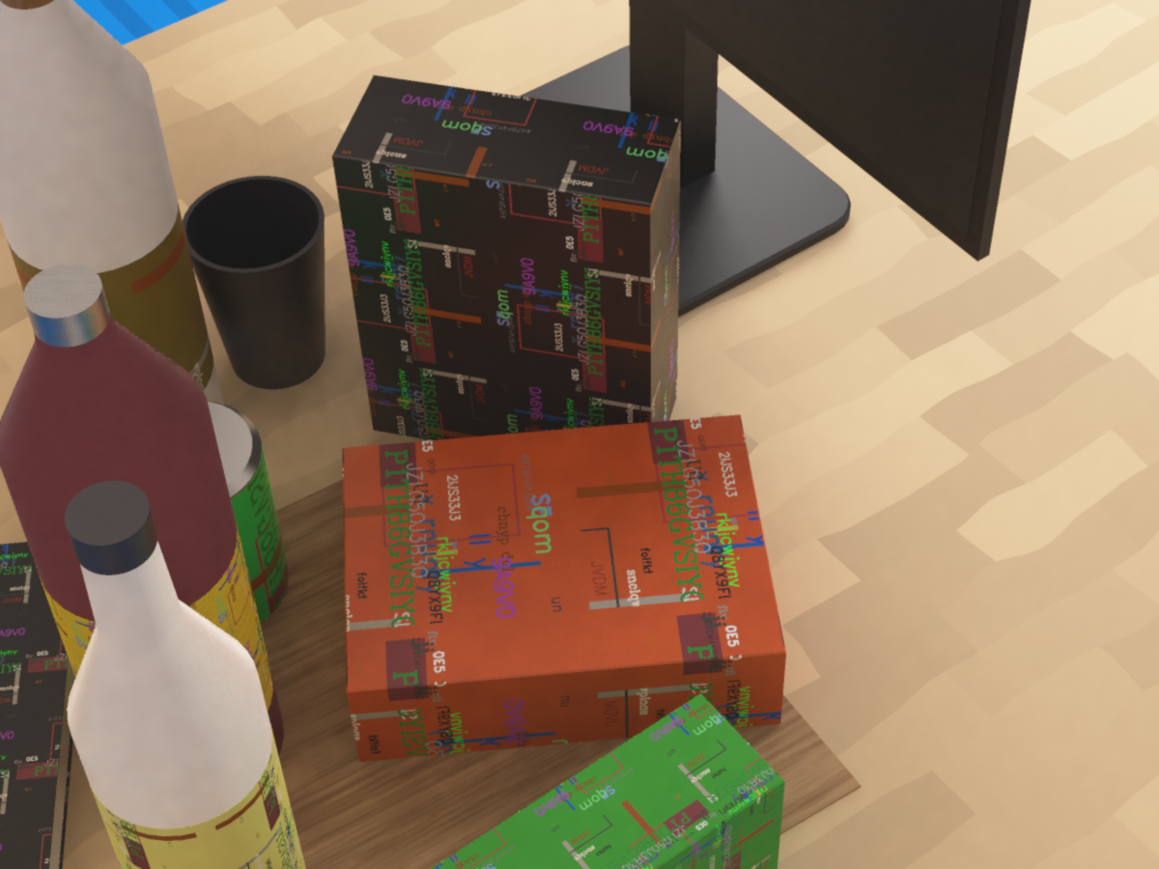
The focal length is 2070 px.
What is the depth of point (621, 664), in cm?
98.0
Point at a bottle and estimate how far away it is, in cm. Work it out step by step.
Location: (169, 709)
Opposite edges: (67, 709), (253, 662)
Apparent span = sqrt((253 - 67)^2 + (709 - 662)^2) = 192 px
Physical span: about 7.3 cm
Distance from the camera = focal length * physical span / apparent span = 2070 * 7.3 / 192 = 78.7 cm
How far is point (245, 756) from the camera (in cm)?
81.9
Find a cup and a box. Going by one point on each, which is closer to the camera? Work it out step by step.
Cup: at (271, 298), depth: about 112.7 cm
Box: at (554, 587), depth: about 101.2 cm
Comparison: 101.2 < 112.7
Closer: box
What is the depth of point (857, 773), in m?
1.009
